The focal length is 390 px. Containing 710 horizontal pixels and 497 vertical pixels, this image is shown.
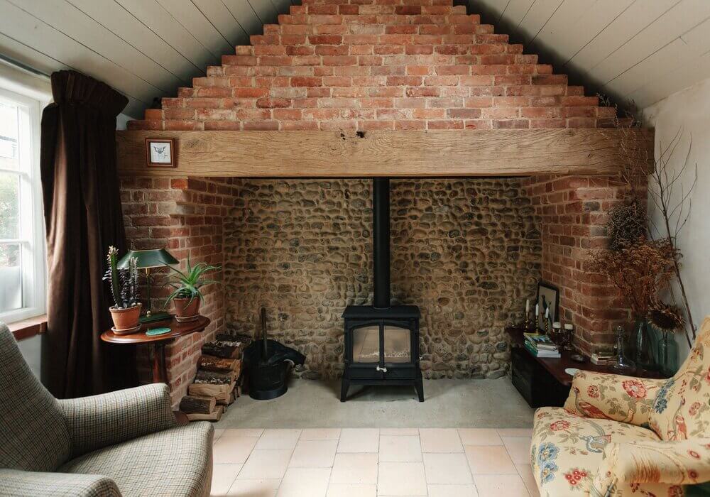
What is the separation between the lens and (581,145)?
2.74m

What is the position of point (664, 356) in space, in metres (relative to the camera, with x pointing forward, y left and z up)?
(2.58, -2.07, -0.72)

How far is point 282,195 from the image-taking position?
3.92m

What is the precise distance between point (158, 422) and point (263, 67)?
2404mm

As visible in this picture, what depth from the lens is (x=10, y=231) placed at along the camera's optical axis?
2.38 meters

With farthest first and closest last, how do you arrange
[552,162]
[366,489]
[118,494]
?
[552,162]
[366,489]
[118,494]

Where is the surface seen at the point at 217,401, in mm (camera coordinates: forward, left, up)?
(3287, 1166, -1299)

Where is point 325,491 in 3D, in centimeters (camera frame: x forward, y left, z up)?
(229, 17, -144)

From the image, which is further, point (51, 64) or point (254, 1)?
point (254, 1)

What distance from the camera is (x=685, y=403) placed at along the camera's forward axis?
1843 mm

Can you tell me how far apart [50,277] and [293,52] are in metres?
2.20

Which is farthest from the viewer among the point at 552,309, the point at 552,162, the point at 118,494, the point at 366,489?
the point at 552,309

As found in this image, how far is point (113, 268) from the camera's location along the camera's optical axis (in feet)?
7.78

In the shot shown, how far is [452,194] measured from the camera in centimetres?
386

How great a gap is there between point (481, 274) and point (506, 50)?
2014 millimetres

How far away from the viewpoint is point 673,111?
2576 mm

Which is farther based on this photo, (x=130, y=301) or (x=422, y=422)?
(x=422, y=422)

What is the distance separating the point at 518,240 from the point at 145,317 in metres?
3.34

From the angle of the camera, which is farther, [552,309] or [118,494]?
[552,309]

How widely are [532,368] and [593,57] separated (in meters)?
2.42

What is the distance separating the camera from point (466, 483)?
2.35 metres

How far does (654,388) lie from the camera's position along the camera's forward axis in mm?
2121

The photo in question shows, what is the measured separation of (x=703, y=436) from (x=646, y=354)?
1103mm
